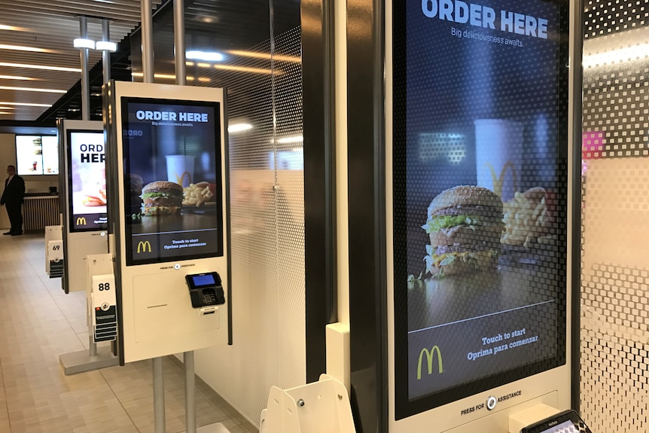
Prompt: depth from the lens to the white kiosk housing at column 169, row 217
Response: About 3465 millimetres.

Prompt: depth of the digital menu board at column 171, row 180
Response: About 3487 millimetres.

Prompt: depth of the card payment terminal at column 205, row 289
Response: About 3503 millimetres.

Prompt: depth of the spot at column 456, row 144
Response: About 2115 millimetres.

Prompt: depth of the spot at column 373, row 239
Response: About 2019 millimetres.

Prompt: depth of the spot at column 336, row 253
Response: About 2148 millimetres.

